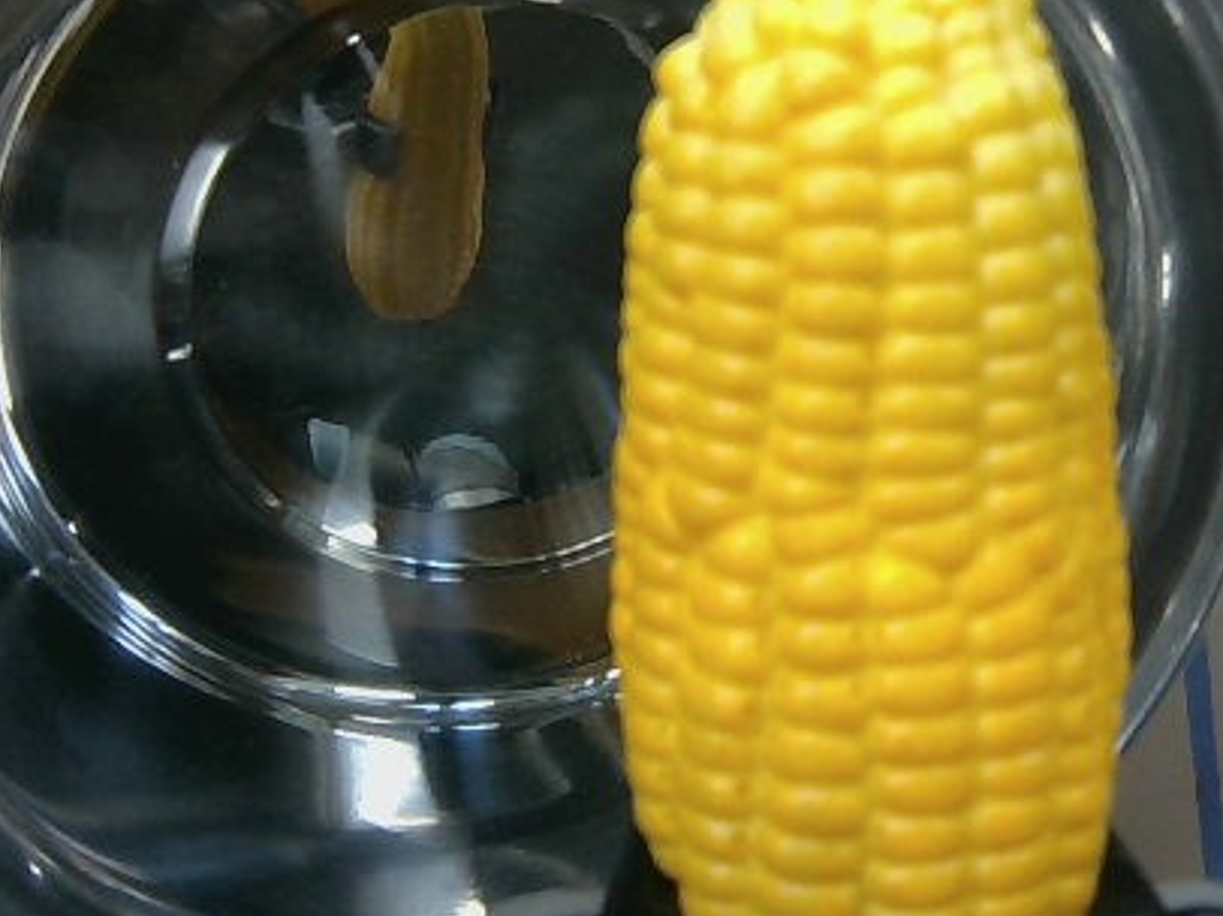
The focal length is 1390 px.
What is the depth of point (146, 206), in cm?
27.2
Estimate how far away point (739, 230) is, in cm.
10.0
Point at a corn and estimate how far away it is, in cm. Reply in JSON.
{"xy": [872, 613], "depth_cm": 10.4}
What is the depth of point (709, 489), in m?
0.106
